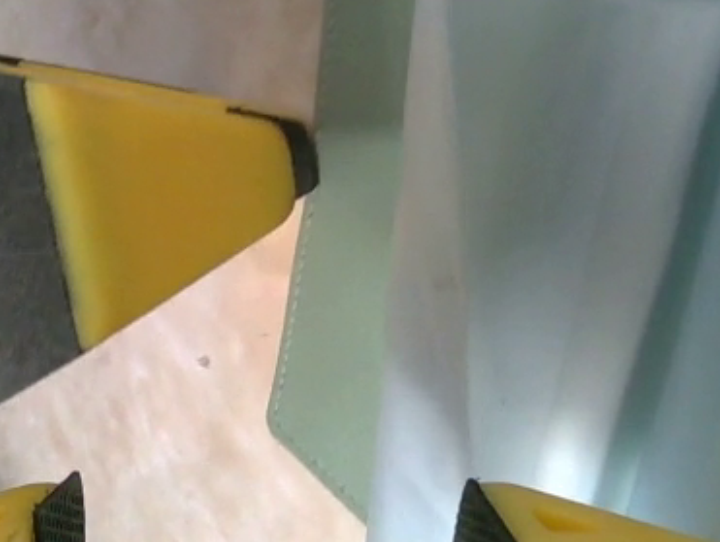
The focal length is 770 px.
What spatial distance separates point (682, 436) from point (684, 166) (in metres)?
0.035

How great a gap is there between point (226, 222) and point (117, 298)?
0.064 ft

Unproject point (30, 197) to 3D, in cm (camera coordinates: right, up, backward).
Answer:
(-4.1, 0.9, -9.1)

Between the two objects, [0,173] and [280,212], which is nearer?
[0,173]

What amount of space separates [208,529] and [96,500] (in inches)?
3.30

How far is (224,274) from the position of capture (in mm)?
184

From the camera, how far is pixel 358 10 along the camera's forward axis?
0.451ft

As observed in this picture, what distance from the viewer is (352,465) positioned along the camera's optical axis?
0.520 ft

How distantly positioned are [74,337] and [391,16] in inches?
3.00

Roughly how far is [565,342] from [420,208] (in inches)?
1.31

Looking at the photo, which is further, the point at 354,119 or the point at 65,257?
the point at 354,119

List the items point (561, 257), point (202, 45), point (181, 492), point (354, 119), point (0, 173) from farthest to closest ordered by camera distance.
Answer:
point (181, 492) → point (202, 45) → point (354, 119) → point (561, 257) → point (0, 173)

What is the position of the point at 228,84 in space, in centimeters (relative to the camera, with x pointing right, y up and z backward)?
(-3.0, 4.3, -17.2)

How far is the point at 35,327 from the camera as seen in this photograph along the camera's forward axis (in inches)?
3.72

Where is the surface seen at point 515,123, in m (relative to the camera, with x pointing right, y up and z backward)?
(0.022, 0.022, -0.114)

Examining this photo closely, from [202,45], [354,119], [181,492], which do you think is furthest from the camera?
[181,492]

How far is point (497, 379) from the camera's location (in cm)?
12.4

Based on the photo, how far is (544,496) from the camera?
8.8 cm

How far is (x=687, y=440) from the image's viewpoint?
0.104 metres

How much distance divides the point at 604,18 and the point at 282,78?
0.239ft

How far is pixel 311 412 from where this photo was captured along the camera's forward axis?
0.547 feet

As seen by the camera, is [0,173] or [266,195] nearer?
[0,173]

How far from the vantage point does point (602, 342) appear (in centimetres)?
10.9
